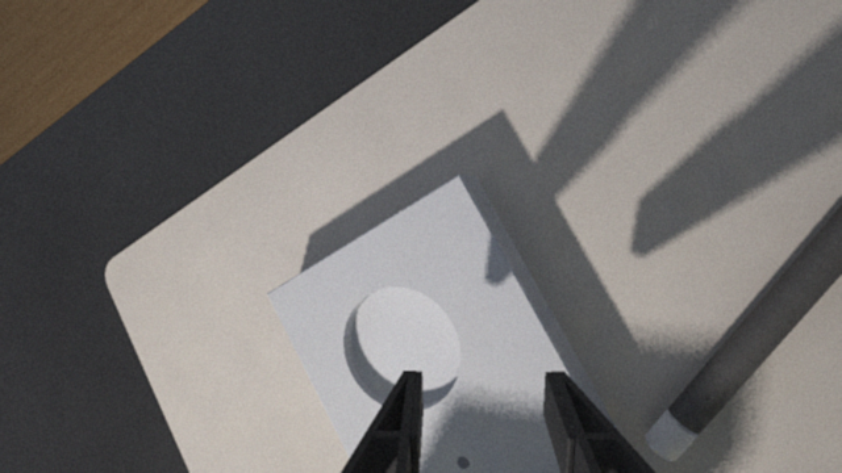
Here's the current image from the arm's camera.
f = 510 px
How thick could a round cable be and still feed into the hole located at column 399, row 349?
roughly 0.044 m
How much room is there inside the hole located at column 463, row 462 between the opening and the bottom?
roughly 0.003 m
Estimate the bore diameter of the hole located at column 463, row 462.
roughly 0.004 m
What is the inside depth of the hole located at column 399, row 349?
roughly 0.006 m
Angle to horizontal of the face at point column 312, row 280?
roughly 0 deg
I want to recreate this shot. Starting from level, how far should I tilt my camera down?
roughly 69 deg
